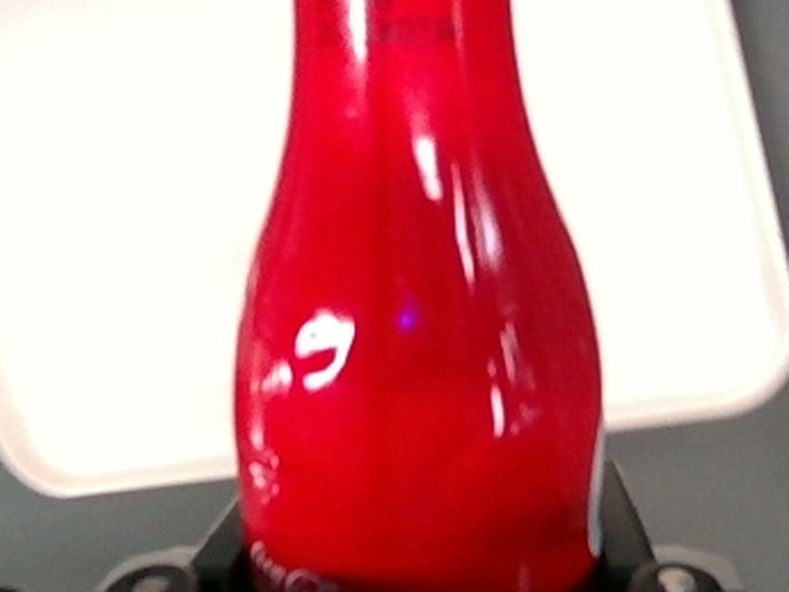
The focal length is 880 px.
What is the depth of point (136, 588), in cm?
10.5
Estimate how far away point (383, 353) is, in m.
0.10
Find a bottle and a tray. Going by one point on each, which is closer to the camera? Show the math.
Bottle: pixel (419, 364), depth ≈ 10.5 cm
Tray: pixel (65, 49), depth ≈ 37.3 cm
Comparison: 10.5 < 37.3
Answer: bottle
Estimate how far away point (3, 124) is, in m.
0.39
